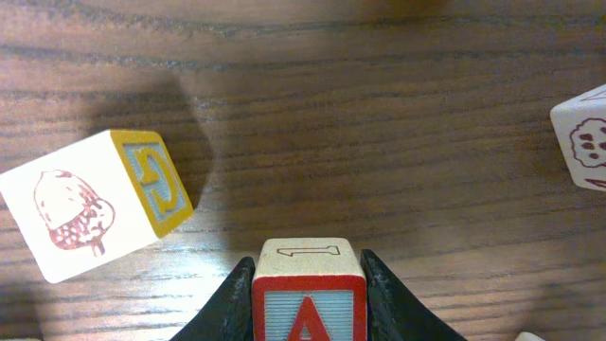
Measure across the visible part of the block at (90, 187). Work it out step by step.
Actual size ≈ 3.0 cm
Edge pixels: (72, 144), (120, 256)
Size in pixels = √((120 - 72)² + (256 - 144)²) = 122 px
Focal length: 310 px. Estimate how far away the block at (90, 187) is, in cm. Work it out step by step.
Distance from the camera = focal length × actual size / size in pixels = 310 × 3.0 / 122 = 7.6 cm
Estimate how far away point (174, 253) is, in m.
0.107
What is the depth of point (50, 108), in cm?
10.1
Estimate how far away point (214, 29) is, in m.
0.101
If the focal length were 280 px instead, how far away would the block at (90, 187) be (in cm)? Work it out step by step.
Distance from the camera = focal length × actual size / size in pixels = 280 × 3.0 / 122 = 6.9 cm
